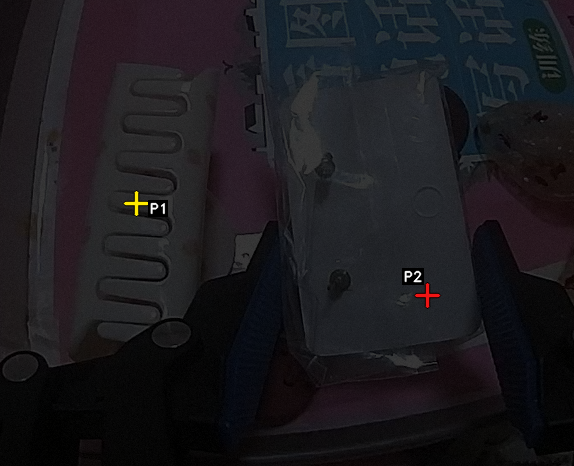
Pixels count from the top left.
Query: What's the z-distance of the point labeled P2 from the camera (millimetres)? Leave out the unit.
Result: 112
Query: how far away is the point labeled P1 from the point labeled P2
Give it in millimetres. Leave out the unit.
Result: 66
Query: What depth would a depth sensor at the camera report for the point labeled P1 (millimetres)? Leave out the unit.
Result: 112
